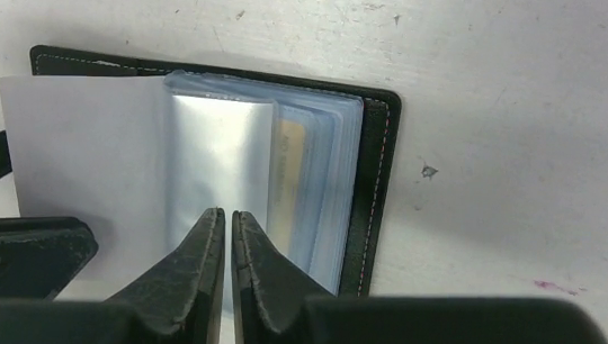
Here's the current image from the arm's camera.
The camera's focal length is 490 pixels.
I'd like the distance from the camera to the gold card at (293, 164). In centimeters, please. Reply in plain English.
The distance between the lens and the gold card at (293, 164) is 17.4 centimeters.
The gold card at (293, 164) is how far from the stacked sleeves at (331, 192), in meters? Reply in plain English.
Taking depth into account, the stacked sleeves at (331, 192) and the gold card at (293, 164) are 0.017 meters apart.
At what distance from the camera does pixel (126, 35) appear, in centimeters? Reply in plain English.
From where the picture was taken, pixel (126, 35) is about 19.0 centimeters away.
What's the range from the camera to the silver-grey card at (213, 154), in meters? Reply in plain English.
Seen from the camera, the silver-grey card at (213, 154) lies at a depth of 0.182 meters.
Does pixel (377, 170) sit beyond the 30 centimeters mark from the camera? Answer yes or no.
No.
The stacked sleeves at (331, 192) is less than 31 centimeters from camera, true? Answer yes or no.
Yes.
